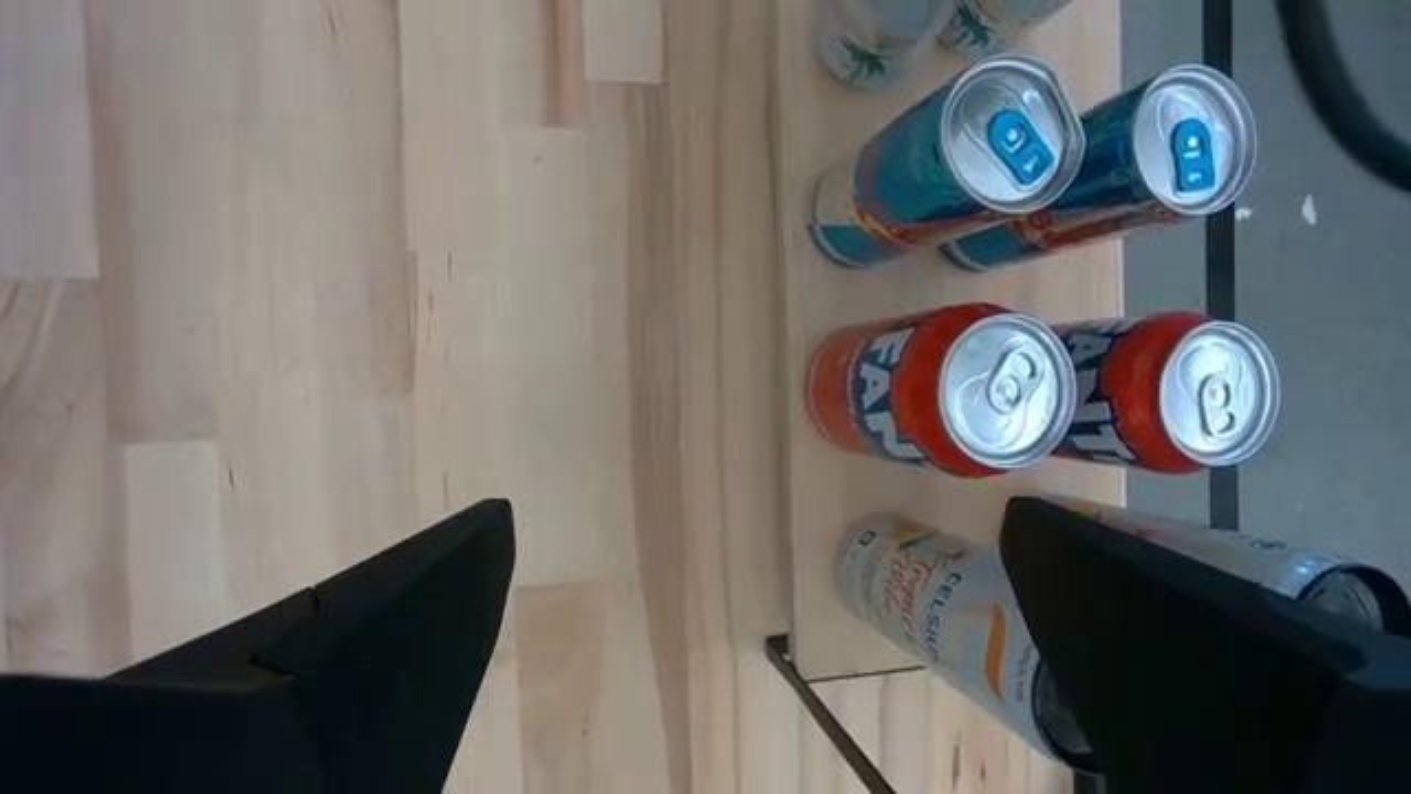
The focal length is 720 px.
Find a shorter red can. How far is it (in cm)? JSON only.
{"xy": [942, 387], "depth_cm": 24.5}
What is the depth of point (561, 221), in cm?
38.0
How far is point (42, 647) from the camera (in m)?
0.337
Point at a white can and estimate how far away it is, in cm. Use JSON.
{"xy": [922, 583], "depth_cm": 28.9}
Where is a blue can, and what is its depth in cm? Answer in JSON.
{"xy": [973, 162], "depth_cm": 23.3}
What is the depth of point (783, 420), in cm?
37.3
